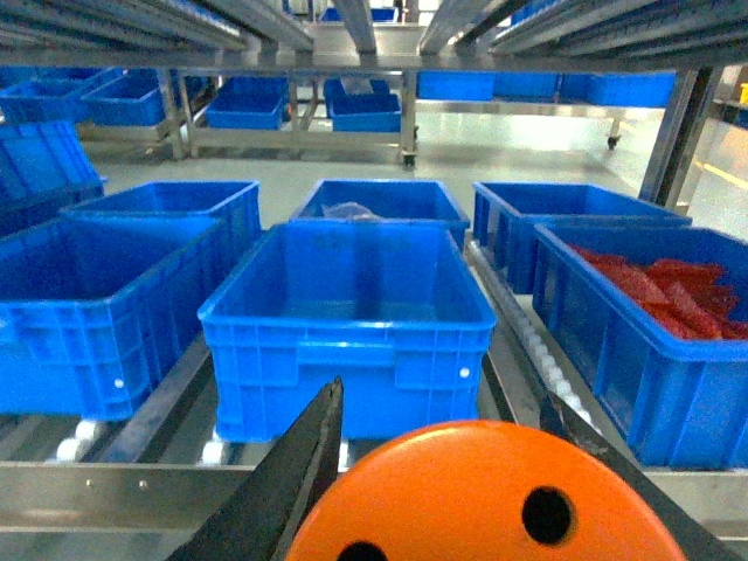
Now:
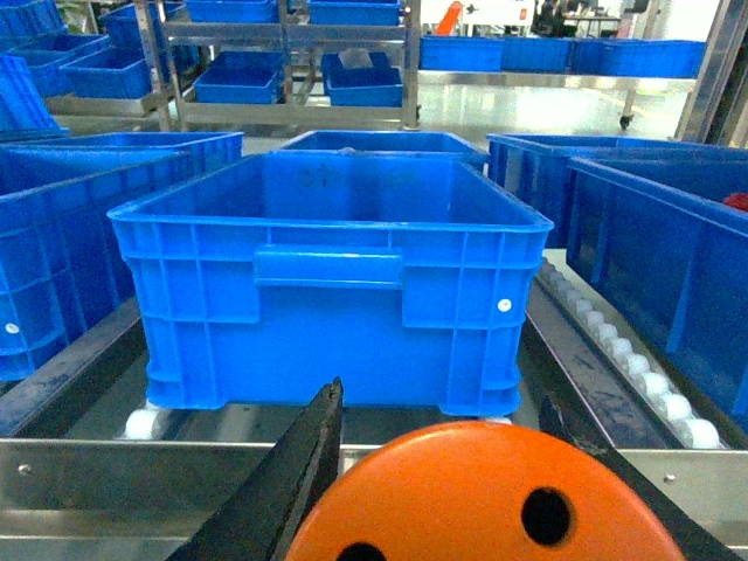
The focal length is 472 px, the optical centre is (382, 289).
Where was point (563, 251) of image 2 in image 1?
[530, 297]
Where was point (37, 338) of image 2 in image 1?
[134, 388]
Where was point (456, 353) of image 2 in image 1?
[432, 404]
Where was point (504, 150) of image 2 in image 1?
[486, 200]
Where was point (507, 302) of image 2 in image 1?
[467, 370]
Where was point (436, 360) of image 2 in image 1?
[418, 409]
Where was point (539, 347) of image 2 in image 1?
[498, 389]
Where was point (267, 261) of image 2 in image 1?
[305, 348]
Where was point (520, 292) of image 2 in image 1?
[475, 364]
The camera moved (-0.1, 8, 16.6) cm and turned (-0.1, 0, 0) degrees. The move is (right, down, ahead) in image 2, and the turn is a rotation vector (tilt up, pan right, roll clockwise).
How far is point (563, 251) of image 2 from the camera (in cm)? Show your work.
Match in image 1: (530, 297)
Lens distortion: small
Without the rotation = (530, 297) rotated by (0.1, 0, 0) degrees = (530, 296)
Shift in y = 296 - 251 = 45 px
Pixels from centre = 296 - 289 = 7 px
Depth = (focal length * move down - pixels from centre * move ahead) / shift = (472 * 8 - 7 * 16.6) / 45 = (3776 - 116.2) / 45 = 3659.8 / 45 = 81.3 cm
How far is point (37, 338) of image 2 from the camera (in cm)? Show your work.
Match in image 1: (134, 388)
Lens distortion: small
Without the rotation = (134, 388) rotated by (0.1, 0, 0) degrees = (134, 387)
Shift in x = 134 - 37 = 97 px
Pixels from centre = 134 - 382 = -248 px
Depth = (focal length * move right - pixels from centre * move ahead) / shift = (472 * (-0.1) - (-248) * 16.6) / 97 = (-47.2 - (-4116.8)) / 97 = 4069.6 / 97 = 42.0 cm
